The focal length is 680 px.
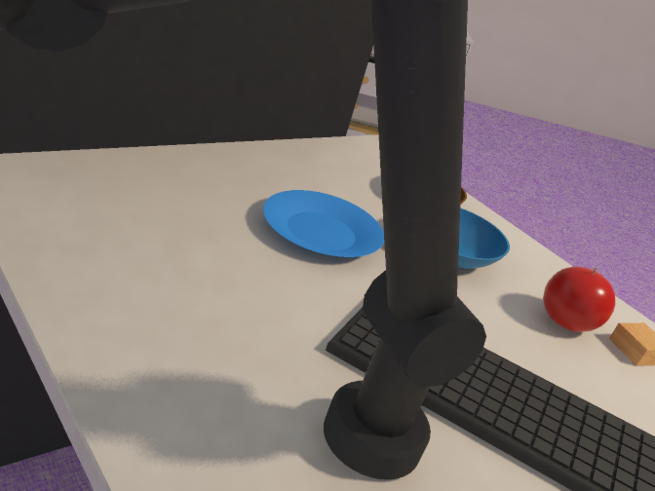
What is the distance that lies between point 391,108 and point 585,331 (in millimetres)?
594

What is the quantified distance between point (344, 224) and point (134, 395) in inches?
17.40

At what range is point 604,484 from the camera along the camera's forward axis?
63.8cm

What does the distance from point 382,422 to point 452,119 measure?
0.279 meters

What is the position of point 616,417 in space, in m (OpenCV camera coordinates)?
(0.301, 0.180, 0.734)

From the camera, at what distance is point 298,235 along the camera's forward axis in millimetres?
898

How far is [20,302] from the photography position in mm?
652

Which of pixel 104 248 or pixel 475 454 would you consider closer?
pixel 475 454

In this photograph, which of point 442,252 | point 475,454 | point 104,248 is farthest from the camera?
point 104,248

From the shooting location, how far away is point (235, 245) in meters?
0.844

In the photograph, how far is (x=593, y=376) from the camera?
2.664ft

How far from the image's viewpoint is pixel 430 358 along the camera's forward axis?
0.524 m

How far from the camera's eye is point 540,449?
654mm

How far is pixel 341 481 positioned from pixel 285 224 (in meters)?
0.407

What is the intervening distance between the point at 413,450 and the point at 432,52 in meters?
0.346

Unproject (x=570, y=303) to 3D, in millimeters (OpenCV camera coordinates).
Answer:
(293, 70, 845)

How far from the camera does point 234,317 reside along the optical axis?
0.723 meters

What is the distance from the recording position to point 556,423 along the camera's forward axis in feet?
2.276

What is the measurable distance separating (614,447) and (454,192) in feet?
1.262

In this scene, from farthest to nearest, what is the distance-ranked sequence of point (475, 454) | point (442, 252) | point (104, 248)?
point (104, 248) → point (475, 454) → point (442, 252)

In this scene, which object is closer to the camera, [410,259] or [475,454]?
[410,259]

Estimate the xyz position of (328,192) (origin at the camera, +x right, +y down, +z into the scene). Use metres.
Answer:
(0.002, -0.081, 1.040)
